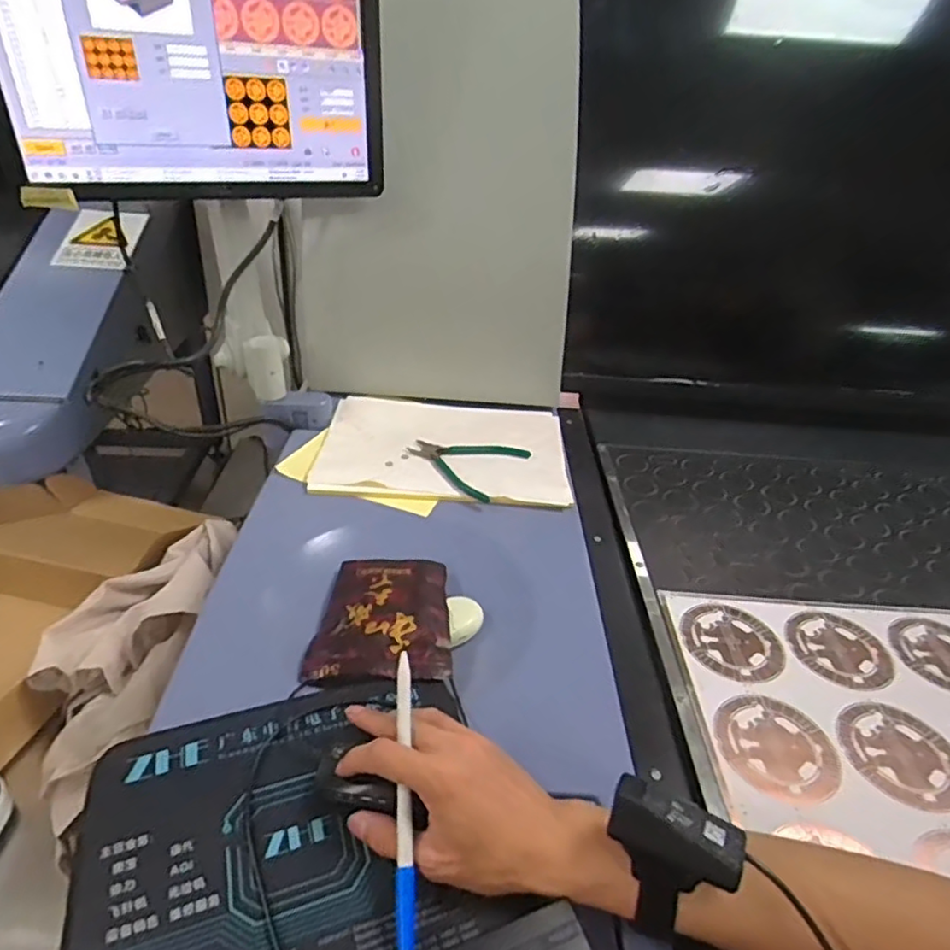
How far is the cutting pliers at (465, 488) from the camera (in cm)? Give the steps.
Edges: (407, 449), (530, 457)
Physical size across the line of sight ~ 15.5 cm
Size in pixels = sqrt((530 - 407)**2 + (457 - 449)**2) = 123 px
Focal length ~ 630 px
Distance from the camera = focal length * physical size / size in pixels = 630 * 15.5 / 123 = 79.4 cm
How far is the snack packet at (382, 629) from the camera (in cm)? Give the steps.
Edges: (300, 664), (452, 664)
Physical size across the line of sight ~ 13.9 cm
Size in pixels = 452 - 300 = 152 px
Distance from the camera = focal length * physical size / size in pixels = 630 * 13.9 / 152 = 57.6 cm
